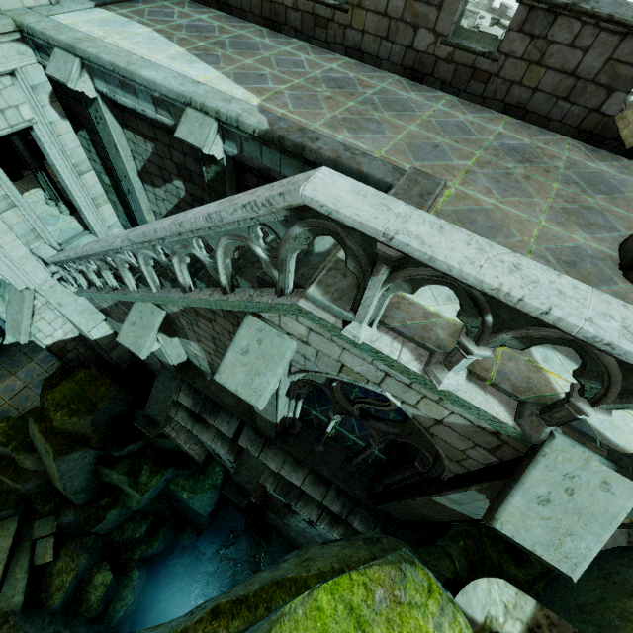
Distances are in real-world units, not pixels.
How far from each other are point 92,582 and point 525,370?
17.4m

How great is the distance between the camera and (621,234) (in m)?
4.45

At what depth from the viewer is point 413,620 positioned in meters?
2.42

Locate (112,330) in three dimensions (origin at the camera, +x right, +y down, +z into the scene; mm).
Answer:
(-7209, 506, 11172)

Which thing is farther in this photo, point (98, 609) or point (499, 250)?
point (98, 609)

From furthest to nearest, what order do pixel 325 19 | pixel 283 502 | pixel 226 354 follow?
1. pixel 283 502
2. pixel 325 19
3. pixel 226 354

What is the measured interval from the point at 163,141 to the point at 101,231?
498 cm

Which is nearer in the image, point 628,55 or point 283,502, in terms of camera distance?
point 628,55

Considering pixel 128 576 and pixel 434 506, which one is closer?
pixel 434 506

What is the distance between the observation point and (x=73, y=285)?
9148mm

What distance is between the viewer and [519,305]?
6.15ft

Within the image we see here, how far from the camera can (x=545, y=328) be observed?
6.75ft

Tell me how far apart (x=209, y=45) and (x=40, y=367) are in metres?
16.3

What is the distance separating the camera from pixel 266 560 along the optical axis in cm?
1825

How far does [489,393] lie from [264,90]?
6069 mm

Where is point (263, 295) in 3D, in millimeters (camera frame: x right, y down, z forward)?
(-619, -249, 3703)

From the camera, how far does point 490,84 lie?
6113 mm

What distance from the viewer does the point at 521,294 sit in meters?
1.84

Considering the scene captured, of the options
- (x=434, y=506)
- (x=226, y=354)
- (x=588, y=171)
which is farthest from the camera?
(x=588, y=171)

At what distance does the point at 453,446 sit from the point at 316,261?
2607mm

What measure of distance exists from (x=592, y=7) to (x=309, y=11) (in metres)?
5.17

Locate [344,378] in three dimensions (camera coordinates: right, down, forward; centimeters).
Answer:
(34, 74, 380)

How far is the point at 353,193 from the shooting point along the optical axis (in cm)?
219
